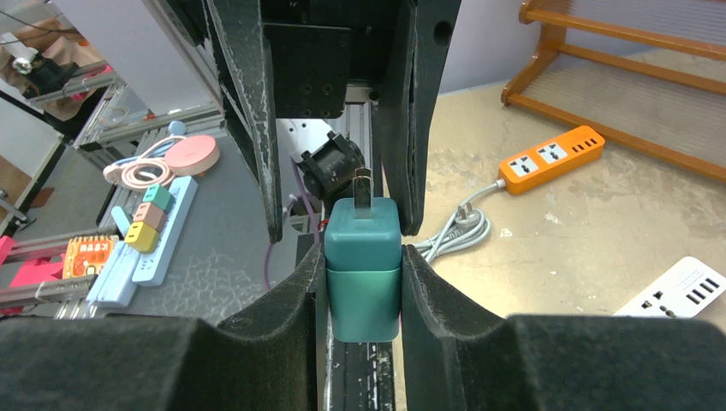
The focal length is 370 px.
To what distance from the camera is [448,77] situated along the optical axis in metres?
0.772

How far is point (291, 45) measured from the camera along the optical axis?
0.543 feet

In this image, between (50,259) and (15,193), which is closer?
(50,259)

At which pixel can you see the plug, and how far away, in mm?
(364, 274), 128 mm

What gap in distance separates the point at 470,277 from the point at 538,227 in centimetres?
12.6

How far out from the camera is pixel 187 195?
73.4cm

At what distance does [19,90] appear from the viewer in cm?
135.3

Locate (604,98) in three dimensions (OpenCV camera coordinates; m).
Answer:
(0.408, -0.197, 0.640)

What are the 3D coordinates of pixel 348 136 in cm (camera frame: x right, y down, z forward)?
(-4.4, -14.9, 74.2)

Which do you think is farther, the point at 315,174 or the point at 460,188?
the point at 460,188

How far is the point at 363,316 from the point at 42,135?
11.144ft

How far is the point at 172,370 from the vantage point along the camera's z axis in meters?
0.034

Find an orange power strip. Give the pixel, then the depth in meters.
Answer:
(553,158), 0.561 meters

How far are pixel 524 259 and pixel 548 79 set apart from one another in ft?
1.271

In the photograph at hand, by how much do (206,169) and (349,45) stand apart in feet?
2.329

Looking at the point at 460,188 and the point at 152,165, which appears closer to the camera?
the point at 460,188

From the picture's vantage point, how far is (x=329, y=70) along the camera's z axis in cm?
17.8

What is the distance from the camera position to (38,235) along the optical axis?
2160 mm

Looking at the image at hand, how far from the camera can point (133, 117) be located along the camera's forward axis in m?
1.083
